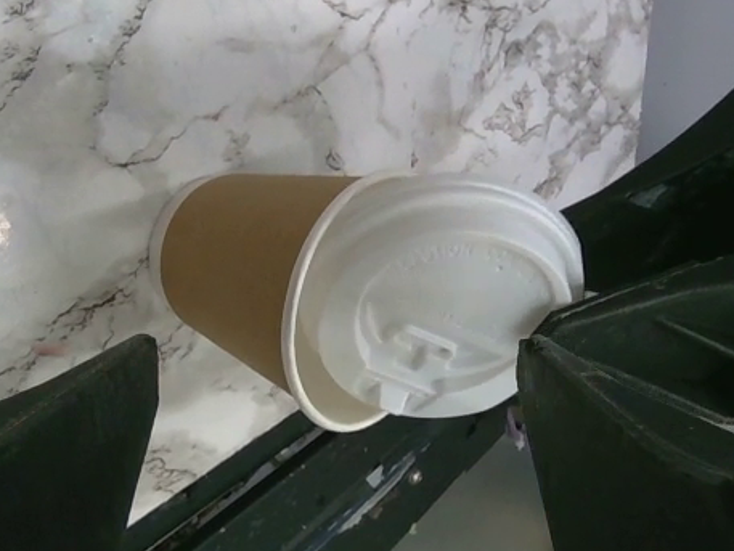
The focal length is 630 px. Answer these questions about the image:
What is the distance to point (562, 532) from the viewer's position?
0.118 m

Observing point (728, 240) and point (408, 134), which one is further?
point (408, 134)

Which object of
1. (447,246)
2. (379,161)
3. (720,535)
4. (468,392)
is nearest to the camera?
(720,535)

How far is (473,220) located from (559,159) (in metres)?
0.390

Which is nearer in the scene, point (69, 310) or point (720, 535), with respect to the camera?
point (720, 535)

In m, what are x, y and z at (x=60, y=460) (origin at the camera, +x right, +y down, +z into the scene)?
(-0.049, 0.030, 0.100)

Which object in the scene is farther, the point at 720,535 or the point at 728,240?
the point at 728,240

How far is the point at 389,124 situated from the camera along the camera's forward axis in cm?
33.9

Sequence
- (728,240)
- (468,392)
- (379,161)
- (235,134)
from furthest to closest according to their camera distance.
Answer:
(379,161)
(235,134)
(728,240)
(468,392)

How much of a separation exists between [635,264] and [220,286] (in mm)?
147

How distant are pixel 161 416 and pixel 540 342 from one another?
0.183m

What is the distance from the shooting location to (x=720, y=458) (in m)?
0.076

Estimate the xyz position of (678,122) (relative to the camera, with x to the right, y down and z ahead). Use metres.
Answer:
(0.342, -0.168, 0.687)

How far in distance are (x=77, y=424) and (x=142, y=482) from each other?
17.5 cm

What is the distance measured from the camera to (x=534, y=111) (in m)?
0.472

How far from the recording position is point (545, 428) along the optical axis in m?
0.128

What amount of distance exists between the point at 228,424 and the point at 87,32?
178 millimetres

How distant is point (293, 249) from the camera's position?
0.179m

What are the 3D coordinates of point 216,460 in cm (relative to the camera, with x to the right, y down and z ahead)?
(-7.1, 8.6, 29.4)

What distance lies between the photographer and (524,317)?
0.611ft

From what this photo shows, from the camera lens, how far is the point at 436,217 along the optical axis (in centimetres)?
17.1

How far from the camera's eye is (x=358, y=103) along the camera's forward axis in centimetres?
31.6

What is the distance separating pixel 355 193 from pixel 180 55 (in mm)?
102
